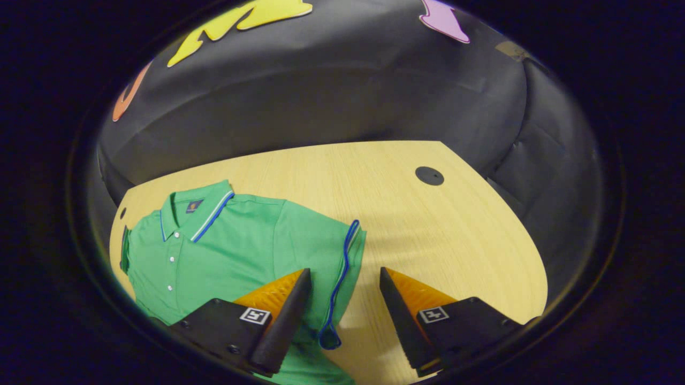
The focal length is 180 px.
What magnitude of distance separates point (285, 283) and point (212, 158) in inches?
14.85

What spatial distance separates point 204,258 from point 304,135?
0.309 m

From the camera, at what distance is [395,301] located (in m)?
0.093

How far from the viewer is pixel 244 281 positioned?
0.130 meters

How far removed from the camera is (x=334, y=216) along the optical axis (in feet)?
0.677

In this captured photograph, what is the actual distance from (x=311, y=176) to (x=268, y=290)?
8.01 inches

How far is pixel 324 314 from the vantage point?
0.120m

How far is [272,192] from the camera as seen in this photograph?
23.8 centimetres

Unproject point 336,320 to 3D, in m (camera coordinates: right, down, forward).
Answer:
(-0.006, 0.123, 0.115)

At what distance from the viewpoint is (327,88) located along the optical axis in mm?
256

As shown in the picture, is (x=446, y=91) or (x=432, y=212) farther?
(x=446, y=91)

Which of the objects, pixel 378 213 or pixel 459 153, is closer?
pixel 378 213

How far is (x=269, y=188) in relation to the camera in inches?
9.61

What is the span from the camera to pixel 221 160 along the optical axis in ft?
1.055

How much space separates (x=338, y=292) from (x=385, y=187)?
0.573 feet

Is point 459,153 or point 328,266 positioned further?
point 459,153

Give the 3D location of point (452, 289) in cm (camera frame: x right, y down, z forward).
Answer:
(11.6, 11.1, 12.9)

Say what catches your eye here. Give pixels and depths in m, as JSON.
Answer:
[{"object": "blue-trimmed sleeve", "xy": [334, 261], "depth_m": 0.162}]
